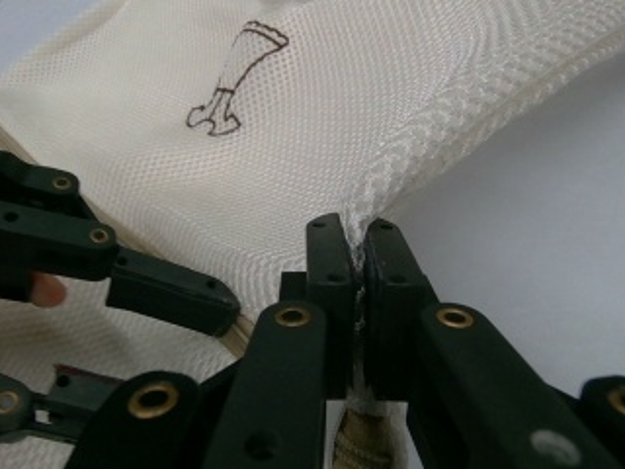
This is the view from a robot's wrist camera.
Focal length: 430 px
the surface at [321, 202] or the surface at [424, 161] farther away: the surface at [321, 202]
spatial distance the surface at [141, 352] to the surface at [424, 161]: 13.1cm
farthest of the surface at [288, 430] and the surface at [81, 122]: the surface at [81, 122]
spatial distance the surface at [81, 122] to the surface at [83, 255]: 14.5cm
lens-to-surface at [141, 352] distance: 16.9cm
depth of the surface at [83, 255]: 13.6cm
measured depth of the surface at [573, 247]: 16.5cm
